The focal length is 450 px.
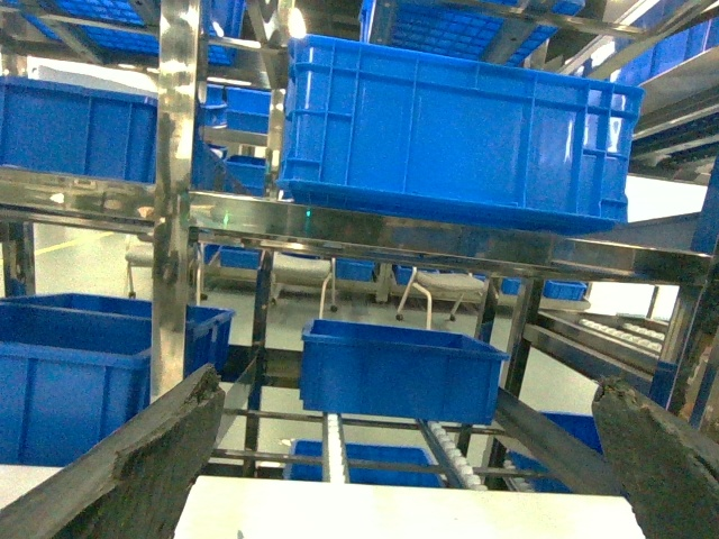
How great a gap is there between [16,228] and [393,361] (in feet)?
3.461

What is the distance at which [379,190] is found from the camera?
1.595ft

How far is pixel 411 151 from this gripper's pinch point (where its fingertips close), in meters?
0.430

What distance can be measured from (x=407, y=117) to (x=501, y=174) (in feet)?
0.407

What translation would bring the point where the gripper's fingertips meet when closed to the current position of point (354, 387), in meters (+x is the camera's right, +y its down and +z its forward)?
(-0.040, 0.216, 0.911)

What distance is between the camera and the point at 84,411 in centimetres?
61.7

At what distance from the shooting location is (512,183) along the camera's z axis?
51.2cm

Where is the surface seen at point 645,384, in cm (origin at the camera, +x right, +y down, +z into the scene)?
(47.9, 17.9, 78.0)

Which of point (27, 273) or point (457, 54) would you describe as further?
point (27, 273)

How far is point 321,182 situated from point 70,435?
0.499m

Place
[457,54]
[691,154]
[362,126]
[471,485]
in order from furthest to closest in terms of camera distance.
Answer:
1. [691,154]
2. [457,54]
3. [471,485]
4. [362,126]

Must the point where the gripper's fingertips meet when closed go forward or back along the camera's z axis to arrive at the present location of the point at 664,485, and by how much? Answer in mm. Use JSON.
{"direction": "back", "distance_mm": 21}

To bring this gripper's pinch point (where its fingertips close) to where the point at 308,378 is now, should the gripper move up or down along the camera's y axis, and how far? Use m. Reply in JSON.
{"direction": "down", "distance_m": 0.194}

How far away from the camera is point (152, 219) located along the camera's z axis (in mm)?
497

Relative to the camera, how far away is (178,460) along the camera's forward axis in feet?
0.272

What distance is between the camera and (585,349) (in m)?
1.000

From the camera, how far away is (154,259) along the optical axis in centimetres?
51.1

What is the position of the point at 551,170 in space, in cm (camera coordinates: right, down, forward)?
(21.0, -12.8, 51.8)

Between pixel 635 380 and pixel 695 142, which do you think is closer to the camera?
pixel 635 380

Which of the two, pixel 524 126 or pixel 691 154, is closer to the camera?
pixel 524 126

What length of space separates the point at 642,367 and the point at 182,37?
90.4 centimetres

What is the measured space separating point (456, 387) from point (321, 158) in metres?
0.713

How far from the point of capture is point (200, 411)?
0.296ft

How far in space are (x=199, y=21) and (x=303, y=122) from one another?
0.474 ft

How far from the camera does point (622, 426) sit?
9.2cm

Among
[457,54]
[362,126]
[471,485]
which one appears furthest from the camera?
[457,54]

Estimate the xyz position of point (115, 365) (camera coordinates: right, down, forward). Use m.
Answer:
(-0.340, 0.113, 0.605)
